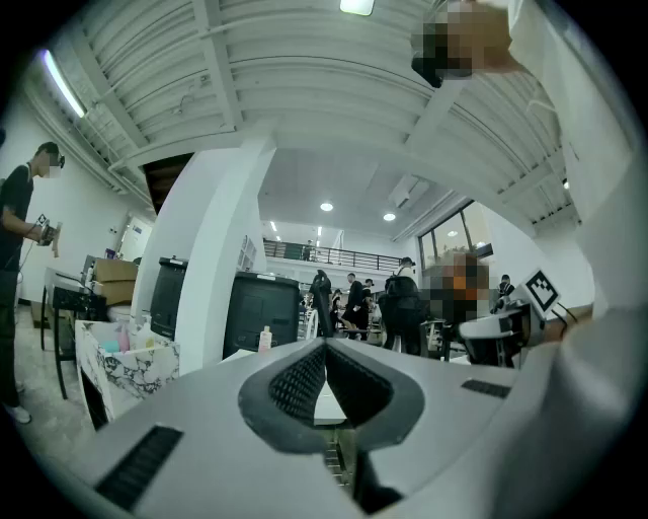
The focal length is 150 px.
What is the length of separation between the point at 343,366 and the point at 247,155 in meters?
1.450

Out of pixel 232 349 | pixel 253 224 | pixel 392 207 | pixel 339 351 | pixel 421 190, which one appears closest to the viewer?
pixel 339 351

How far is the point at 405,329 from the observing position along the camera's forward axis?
113.8 cm

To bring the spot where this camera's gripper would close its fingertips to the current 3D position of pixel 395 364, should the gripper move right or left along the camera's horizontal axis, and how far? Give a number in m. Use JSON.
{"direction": "right", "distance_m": 0.025}

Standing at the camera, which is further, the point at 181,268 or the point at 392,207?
the point at 392,207

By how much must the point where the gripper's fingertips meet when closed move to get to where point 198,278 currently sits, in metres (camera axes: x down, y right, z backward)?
(0.048, -0.729, -0.623)

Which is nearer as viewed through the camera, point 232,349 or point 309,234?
point 232,349

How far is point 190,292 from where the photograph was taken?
704 millimetres

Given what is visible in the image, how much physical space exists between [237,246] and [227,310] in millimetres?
450

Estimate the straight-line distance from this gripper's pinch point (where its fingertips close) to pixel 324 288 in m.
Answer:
1.091

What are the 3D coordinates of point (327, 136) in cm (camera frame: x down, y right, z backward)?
(-121.2, 3.1, -124.9)

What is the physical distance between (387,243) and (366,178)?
326.3 centimetres

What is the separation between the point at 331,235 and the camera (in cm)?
669.6

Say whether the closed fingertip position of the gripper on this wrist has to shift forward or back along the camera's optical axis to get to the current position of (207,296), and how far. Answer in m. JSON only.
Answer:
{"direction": "forward", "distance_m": 0.603}

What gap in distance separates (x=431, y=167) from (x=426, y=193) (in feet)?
13.327

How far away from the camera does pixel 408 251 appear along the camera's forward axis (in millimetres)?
6177

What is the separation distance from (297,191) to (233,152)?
4.086 meters

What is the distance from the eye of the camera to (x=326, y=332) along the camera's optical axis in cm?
105.8

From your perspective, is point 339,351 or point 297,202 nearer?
point 339,351

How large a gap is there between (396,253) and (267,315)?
673.9 cm

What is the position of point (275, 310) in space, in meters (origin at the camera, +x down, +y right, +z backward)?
(0.370, -0.357, -1.068)

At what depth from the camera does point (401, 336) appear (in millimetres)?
1160

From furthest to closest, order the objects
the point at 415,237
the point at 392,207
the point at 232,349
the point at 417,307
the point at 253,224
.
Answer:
the point at 415,237
the point at 392,207
the point at 253,224
the point at 417,307
the point at 232,349

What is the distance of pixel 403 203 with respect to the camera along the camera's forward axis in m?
4.694

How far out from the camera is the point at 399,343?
3.791 feet

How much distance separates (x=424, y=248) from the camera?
5.634 m

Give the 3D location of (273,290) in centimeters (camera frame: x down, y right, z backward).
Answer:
(22.4, -37.9, -110.4)
